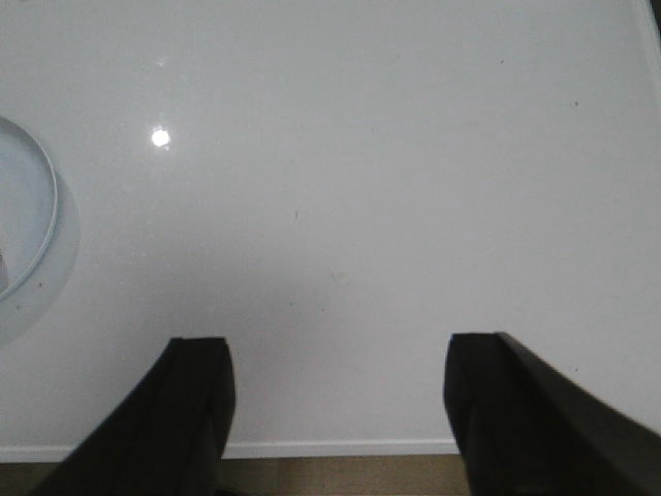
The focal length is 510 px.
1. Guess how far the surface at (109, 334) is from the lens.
38.1 centimetres
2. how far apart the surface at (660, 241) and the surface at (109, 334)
45.1 centimetres
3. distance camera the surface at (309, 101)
45.8 centimetres
